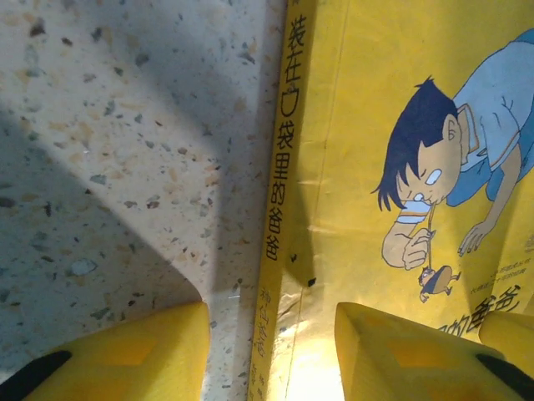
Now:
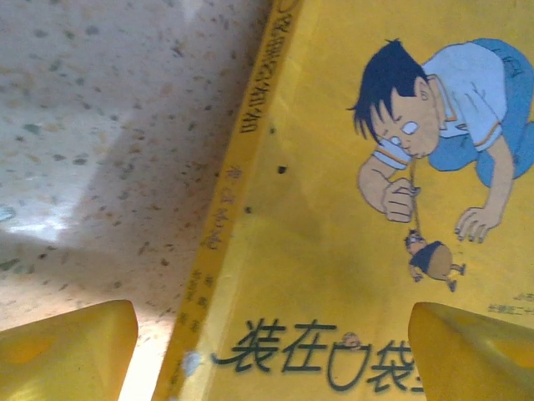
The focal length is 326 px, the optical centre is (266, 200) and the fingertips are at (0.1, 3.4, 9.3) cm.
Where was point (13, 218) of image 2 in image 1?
[97, 270]
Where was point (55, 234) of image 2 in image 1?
[140, 280]
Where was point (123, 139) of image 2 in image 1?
[195, 173]
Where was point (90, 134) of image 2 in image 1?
[159, 173]
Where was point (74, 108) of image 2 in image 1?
[137, 149]
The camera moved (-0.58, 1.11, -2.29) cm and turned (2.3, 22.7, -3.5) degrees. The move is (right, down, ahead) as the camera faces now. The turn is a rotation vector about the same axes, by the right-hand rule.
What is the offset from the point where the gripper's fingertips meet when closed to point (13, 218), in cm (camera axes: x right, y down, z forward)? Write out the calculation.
Match in image 1: (97, 270)
Lens distortion: small
Without the rotation = (97, 270) rotated by (-2.3, -22.7, 3.5) degrees = (-135, 295)
Shift in x = -135 - 13 = -148 px
Pixels from centre = -135 - 266 = -401 px
Depth = (focal length * move right - pixels from centre * move ahead) / shift = (326 * (-0.58) - (-401) * (-2.29)) / (-148) = (-189.08 - 918.29) / (-148) = -1107.37 / (-148) = 7.5 cm
Right of the camera = (x - centre x) * depth / focal length = (13 - 266) * 7.5 / 326 = -5.8 cm
Down from the camera = (y - centre y) * depth / focal length = (218 - 200) * 7.5 / 326 = 0.4 cm
Offset = (right, down, depth) - fingertips = (-5.8, 0.4, 7.5) - (0.1, 3.4, 9.3) = (-5.9, -3.0, -1.8) cm
Between the fingers? no
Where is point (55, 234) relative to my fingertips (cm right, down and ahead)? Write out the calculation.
Match in image 1: (140, 280)
Lens distortion: small
Without the rotation = (140, 280) rotated by (-2.3, -22.7, 3.5) degrees = (-58, 305)
Shift in x = -58 - 55 = -113 px
Pixels from centre = -58 - 266 = -324 px
Depth = (focal length * move right - pixels from centre * move ahead) / shift = (326 * (-0.58) - (-324) * (-2.29)) / (-113) = (-189.08 - 741.96) / (-113) = -931.04 / (-113) = 8.2 cm
Right of the camera = (x - centre x) * depth / focal length = (55 - 266) * 8.2 / 326 = -5.3 cm
Down from the camera = (y - centre y) * depth / focal length = (234 - 200) * 8.2 / 326 = 0.9 cm
Offset = (right, down, depth) - fingertips = (-5.3, 0.9, 8.2) - (0.1, 3.4, 9.3) = (-5.4, -2.5, -1.1) cm
Between the fingers? no
